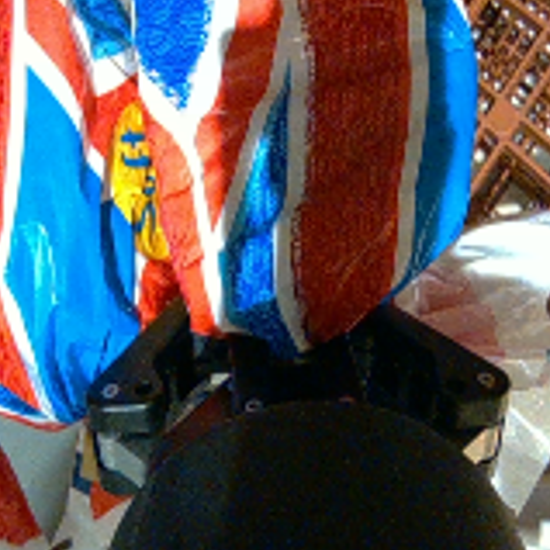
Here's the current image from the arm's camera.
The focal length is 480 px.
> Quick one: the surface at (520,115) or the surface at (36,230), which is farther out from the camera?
the surface at (520,115)
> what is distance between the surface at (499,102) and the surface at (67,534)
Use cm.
roughly 27.4 cm
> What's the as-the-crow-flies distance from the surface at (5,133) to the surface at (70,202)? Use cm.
roughly 2.4 cm
